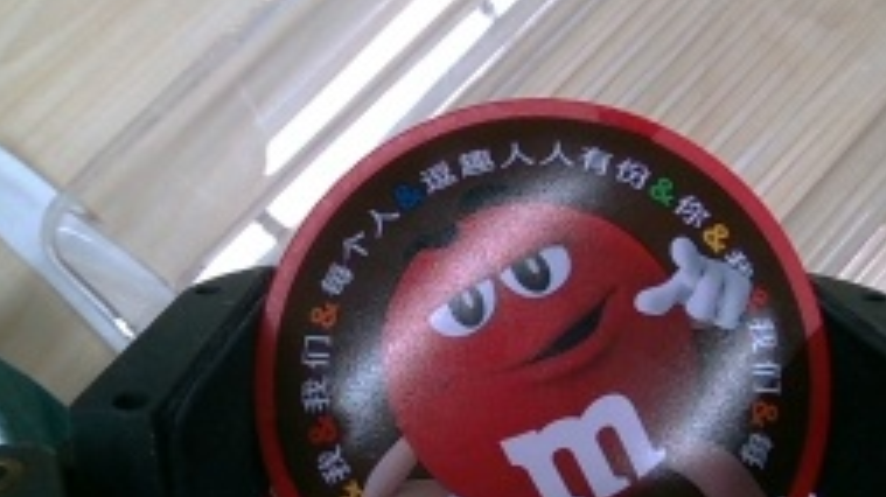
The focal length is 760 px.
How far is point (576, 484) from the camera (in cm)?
7.8
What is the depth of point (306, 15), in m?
0.249
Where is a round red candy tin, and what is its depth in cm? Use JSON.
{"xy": [544, 369], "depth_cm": 7.9}
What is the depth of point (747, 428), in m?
0.079
